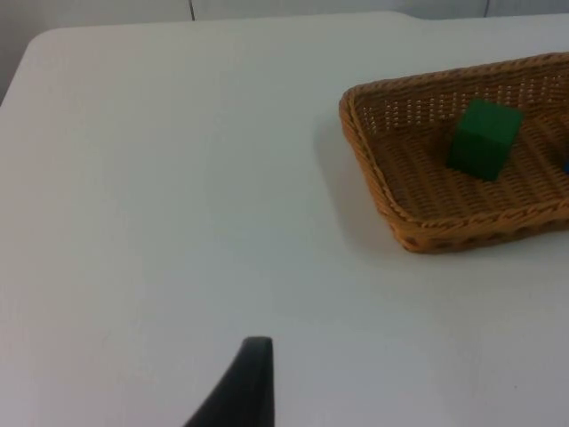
Operator: Let me know whether the green cube exceeds 3 cm in width. Yes or no?
Robot: yes
Operator: Guess the length of the green cube. Answer in cm.
Robot: 6.9
Operator: From this vantage point, how far off is the green cube (cm)?
Robot: 49.4
